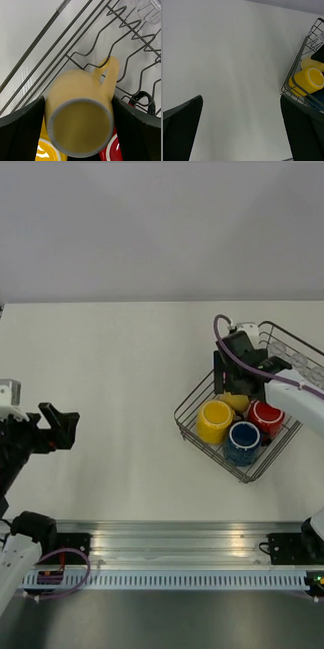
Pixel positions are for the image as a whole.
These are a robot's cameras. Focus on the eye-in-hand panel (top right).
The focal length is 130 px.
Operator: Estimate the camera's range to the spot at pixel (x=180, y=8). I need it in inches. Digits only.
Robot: 19.8
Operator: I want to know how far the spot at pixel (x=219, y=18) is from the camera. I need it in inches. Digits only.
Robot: 21.5
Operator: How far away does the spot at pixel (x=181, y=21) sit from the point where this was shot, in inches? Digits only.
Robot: 18.9
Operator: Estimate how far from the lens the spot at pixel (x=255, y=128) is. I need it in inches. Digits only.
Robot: 16.2
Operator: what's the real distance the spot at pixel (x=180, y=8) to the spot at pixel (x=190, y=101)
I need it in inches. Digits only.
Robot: 20.6
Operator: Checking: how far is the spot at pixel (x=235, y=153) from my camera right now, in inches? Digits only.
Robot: 14.4
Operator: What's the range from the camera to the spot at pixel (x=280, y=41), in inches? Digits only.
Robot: 24.0
